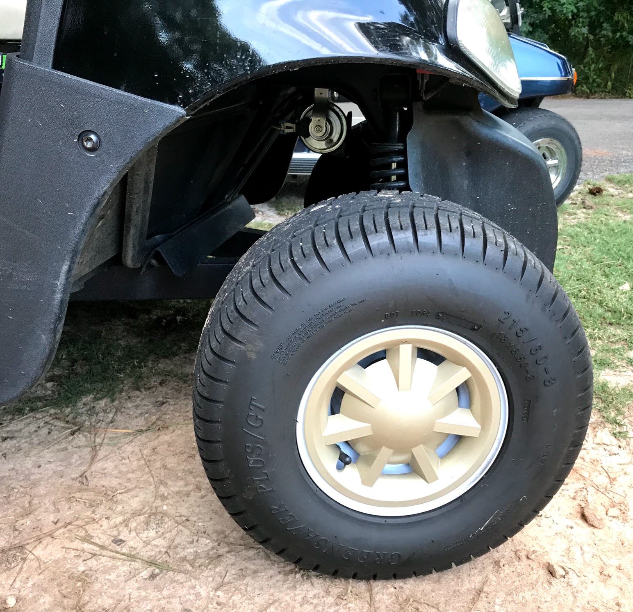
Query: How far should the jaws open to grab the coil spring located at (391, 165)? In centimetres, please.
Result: I'd say 6.0cm.
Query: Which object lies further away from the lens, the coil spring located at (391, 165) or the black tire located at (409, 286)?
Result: My answer is the coil spring.
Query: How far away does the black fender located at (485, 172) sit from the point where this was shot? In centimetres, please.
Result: That's 120.3cm.
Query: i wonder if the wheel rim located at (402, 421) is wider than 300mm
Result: no
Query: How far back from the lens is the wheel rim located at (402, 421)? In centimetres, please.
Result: Roughly 107.0cm from the viewpoint.
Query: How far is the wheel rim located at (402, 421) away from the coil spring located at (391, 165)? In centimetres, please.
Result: Estimated: 38.0cm.
